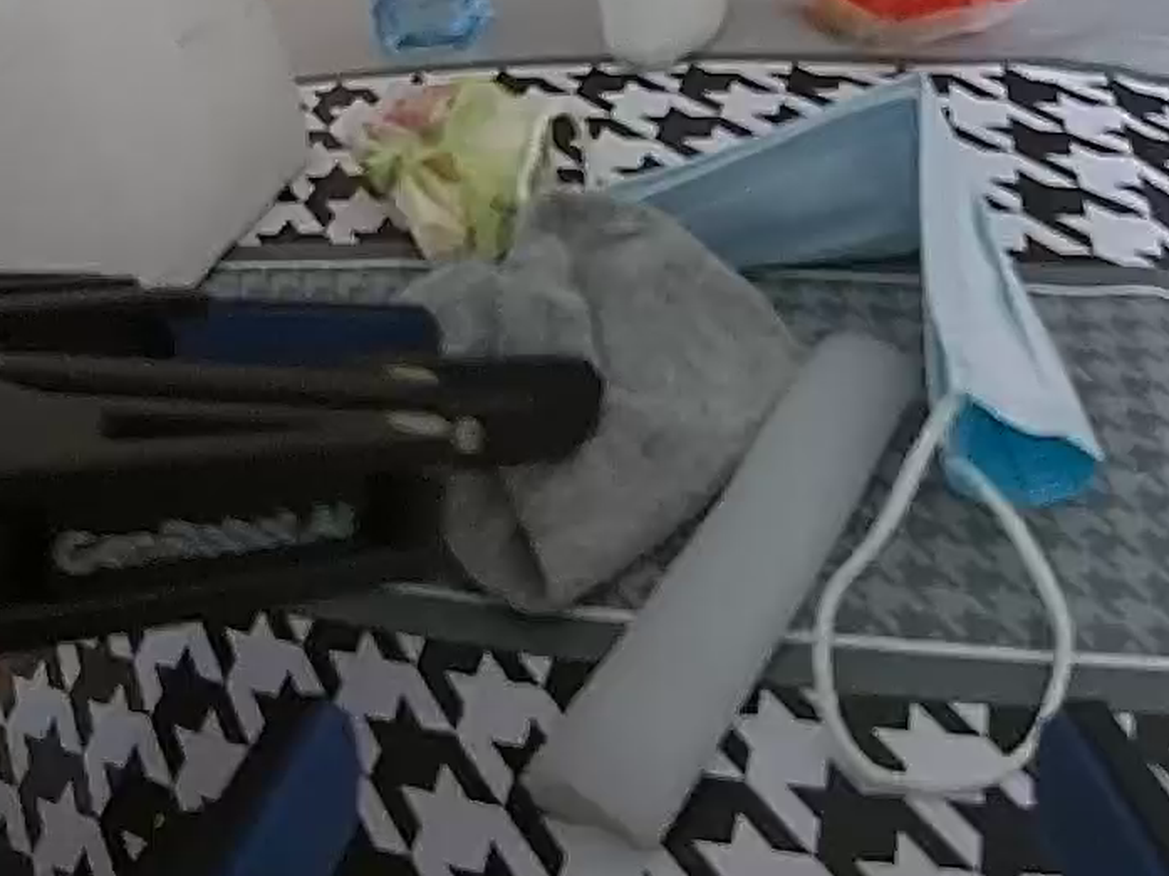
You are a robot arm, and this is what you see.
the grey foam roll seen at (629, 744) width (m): 0.02
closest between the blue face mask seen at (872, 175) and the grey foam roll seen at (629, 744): grey foam roll
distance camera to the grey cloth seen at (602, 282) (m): 0.21
